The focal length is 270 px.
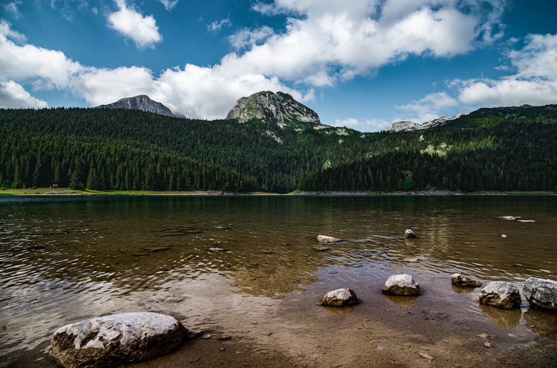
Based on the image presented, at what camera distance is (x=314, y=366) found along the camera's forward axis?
25.2 feet

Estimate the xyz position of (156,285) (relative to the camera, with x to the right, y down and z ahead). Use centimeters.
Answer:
(-678, 565, 1489)

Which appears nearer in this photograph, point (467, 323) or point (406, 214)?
point (467, 323)

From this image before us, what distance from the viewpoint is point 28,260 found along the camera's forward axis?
19516mm

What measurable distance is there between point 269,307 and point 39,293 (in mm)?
11834

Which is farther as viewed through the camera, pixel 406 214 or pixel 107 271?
pixel 406 214

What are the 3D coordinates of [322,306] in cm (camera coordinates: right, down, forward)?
(197, 553, 1206)

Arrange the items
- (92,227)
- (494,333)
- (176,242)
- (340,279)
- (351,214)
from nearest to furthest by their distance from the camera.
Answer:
(494,333) → (340,279) → (176,242) → (92,227) → (351,214)

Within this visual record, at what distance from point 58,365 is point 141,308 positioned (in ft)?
13.5

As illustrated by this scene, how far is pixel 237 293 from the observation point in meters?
13.8

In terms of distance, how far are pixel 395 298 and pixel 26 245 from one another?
3050 centimetres

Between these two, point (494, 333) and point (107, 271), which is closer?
point (494, 333)

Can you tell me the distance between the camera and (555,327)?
9.91 metres

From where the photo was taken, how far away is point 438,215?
2178 inches

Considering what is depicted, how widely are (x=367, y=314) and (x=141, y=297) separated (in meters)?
10.6

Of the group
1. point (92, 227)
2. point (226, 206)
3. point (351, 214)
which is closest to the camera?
point (92, 227)

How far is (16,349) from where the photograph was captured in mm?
8602

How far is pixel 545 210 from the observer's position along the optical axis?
63.0 metres

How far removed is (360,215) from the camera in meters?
53.8

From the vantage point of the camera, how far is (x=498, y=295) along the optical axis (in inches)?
465

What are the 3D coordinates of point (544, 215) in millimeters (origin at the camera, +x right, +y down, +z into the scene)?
(52159, 6117, 52438)

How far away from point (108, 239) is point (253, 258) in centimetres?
1677

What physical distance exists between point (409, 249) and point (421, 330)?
1590 cm
